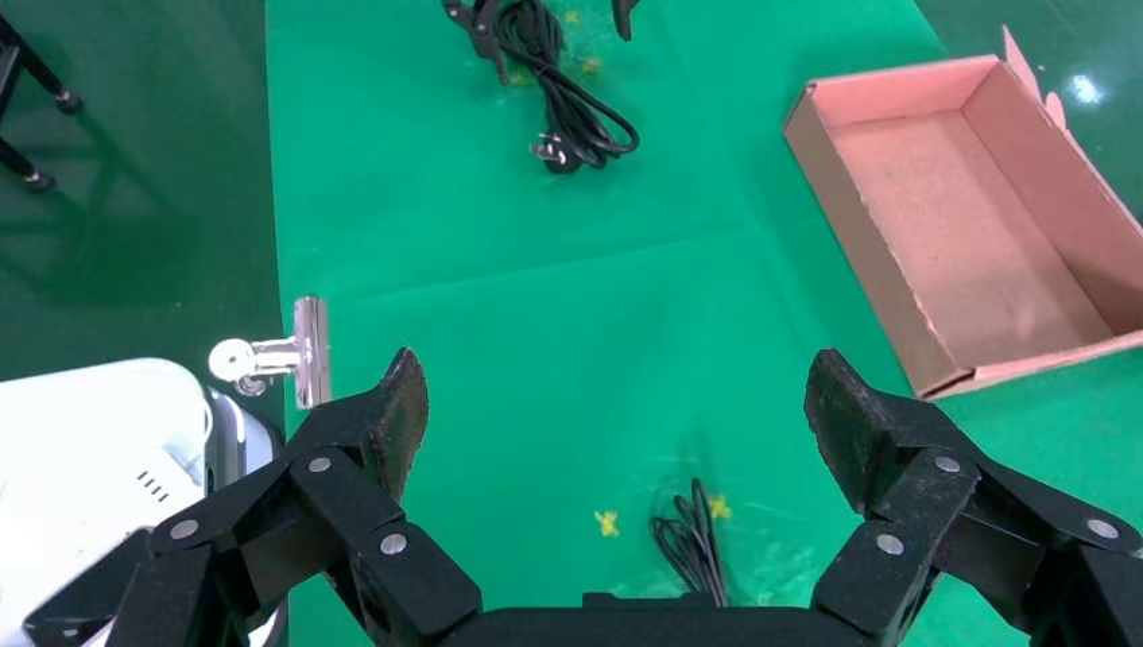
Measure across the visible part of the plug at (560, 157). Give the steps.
Physical size: about 3.3 cm
Opposite edges: (542, 138), (573, 172)
Size in the image = sqrt((573 - 542)^2 + (172 - 138)^2) = 46 px
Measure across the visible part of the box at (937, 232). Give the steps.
Physical size: about 19.5 cm
Opposite edges: (855, 274), (1085, 158)
Size in the image = sqrt((1085 - 855)^2 + (274 - 158)^2) = 258 px
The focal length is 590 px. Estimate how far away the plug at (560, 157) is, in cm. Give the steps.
Distance = focal length * physical size / size in the image = 590 * 3.3 / 46 = 42.3 cm
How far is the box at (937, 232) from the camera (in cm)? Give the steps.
Distance = focal length * physical size / size in the image = 590 * 19.5 / 258 = 44.6 cm
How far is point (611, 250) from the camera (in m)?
0.42
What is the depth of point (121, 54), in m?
1.41
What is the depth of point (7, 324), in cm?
110.7
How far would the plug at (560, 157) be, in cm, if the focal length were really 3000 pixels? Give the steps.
Distance = focal length * physical size / size in the image = 3000 * 3.3 / 46 = 215.2 cm
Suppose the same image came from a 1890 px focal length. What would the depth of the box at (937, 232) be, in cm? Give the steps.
Distance = focal length * physical size / size in the image = 1890 * 19.5 / 258 = 142.8 cm
